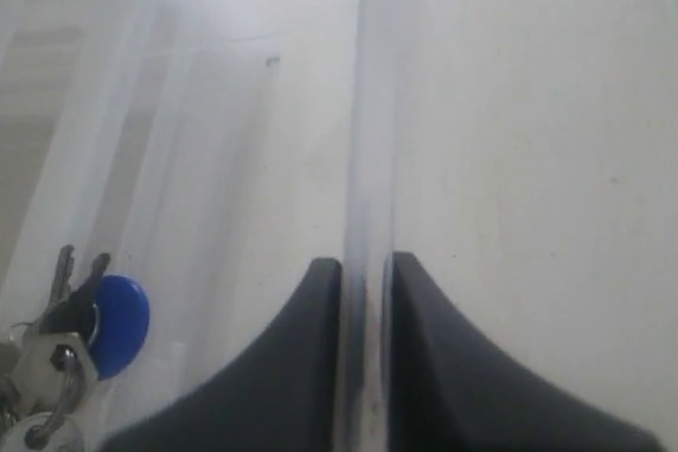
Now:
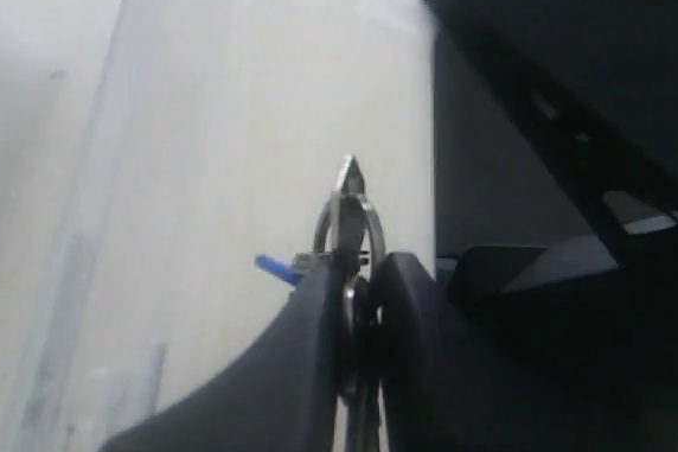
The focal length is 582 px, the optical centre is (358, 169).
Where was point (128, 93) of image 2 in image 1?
[350, 79]
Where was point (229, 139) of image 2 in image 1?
[467, 127]
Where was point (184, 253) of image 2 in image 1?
[431, 254]
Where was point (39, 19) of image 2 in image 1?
[250, 5]
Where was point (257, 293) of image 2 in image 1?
[522, 303]
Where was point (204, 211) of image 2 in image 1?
[448, 208]
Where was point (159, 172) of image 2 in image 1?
[393, 165]
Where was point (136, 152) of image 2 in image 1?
[366, 143]
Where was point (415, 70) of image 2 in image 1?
out of view
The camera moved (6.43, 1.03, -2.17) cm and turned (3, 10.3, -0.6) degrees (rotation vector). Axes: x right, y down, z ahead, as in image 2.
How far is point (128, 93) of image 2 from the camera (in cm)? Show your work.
Match in image 1: (350, 79)
Lens distortion: small
Corrected for the turn = (350, 79) rotated by (-3, -10.3, 0.6) degrees = (245, 108)
Parallax in x = 245 − 128 = 117 px
Pixels from centre = 245 − 358 = -113 px
Depth = (focal length × move right − pixels from centre × move ahead) ÷ parallax = (582 × 6.43 − (-113) × (-2.17)) ÷ 117 = (3742.26 − 245.21) ÷ 117 = 3497.05 ÷ 117 = 29.9 cm
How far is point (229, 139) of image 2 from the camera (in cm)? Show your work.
Match in image 1: (467, 127)
Lens distortion: small
Corrected for the turn = (467, 127) rotated by (-3, -10.3, 0.6) degrees = (361, 159)
Parallax in x = 361 − 229 = 132 px
Pixels from centre = 361 − 358 = 3 px
Depth = (focal length × move right − pixels from centre × move ahead) ÷ parallax = (582 × 6.43 − 3 × (-2.17)) ÷ 132 = (3742.26 − (-6.51)) ÷ 132 = 3748.77 ÷ 132 = 28.4 cm
